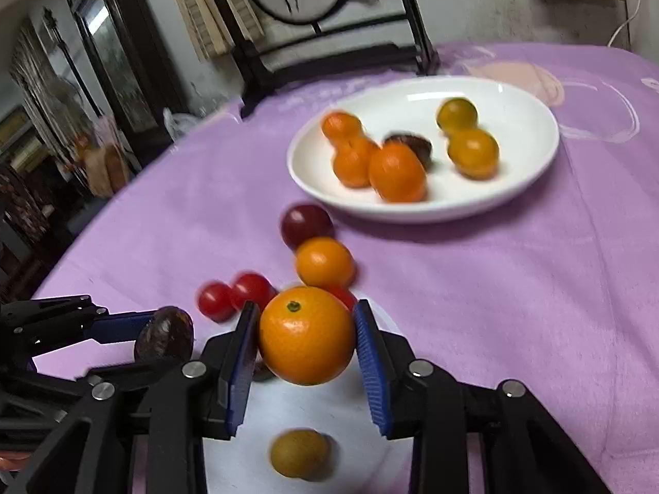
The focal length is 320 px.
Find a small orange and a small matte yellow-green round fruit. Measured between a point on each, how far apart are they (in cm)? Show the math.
Small orange: at (326, 263), depth: about 18.9 cm
Small matte yellow-green round fruit: at (300, 454), depth: about 11.4 cm
Offset across the image: about 8.0 cm
Depth offset = 18.9 - 11.4 = 7.5 cm
Total distance = sqrt(offset across the image^2 + depth offset^2) = sqrt(8.0^2 + 7.5^2) = 11.0 cm
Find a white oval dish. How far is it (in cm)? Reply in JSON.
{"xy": [519, 122], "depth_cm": 24.5}
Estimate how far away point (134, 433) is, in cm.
6.1
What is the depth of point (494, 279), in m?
0.163
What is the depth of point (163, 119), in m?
1.450
